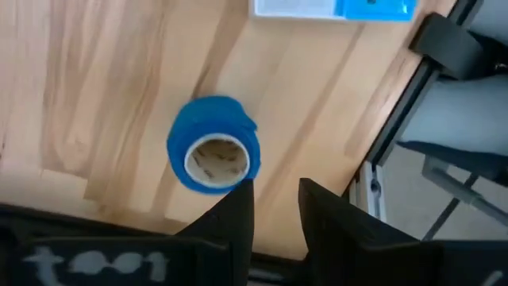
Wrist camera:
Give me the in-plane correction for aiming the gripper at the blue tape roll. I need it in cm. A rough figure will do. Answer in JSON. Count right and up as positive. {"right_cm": -3, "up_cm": 2}
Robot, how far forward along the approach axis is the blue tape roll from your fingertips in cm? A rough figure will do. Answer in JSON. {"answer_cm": 4}
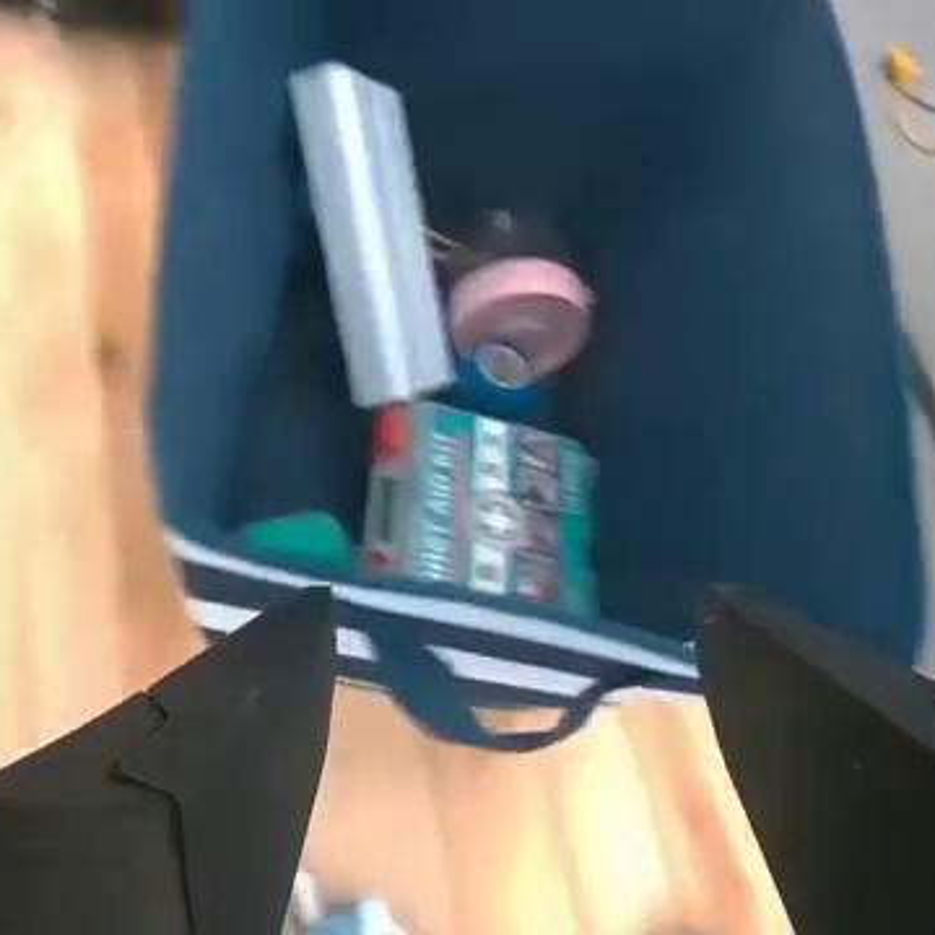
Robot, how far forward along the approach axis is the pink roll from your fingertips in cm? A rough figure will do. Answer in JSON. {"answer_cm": 42}
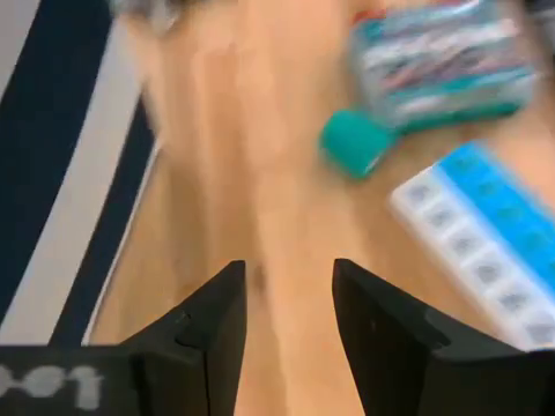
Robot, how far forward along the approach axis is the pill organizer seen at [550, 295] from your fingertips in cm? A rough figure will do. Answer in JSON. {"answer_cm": 14}
